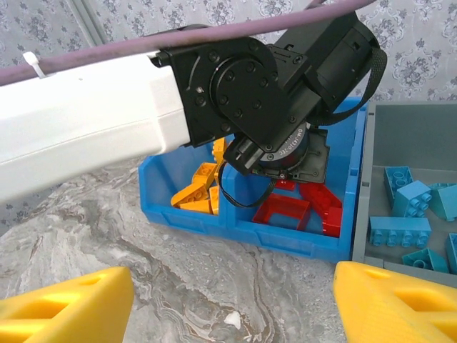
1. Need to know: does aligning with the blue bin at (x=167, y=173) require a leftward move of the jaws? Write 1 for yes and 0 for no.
1
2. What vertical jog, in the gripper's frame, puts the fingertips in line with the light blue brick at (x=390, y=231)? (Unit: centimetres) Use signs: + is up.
-13.6
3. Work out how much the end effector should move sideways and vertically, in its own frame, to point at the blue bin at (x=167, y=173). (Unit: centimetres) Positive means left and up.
(10.4, -13.0)
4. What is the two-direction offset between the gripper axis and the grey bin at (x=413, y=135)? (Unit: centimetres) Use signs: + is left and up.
(-26.5, -5.0)
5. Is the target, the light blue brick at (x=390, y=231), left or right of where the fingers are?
right
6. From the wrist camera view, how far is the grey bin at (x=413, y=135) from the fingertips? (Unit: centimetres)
41.2
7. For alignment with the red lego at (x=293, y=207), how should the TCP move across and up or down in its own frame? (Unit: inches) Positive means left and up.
(-3.6, -5.8)
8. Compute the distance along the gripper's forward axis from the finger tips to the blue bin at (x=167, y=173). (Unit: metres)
0.354
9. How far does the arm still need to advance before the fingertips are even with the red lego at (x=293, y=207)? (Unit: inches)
10.8
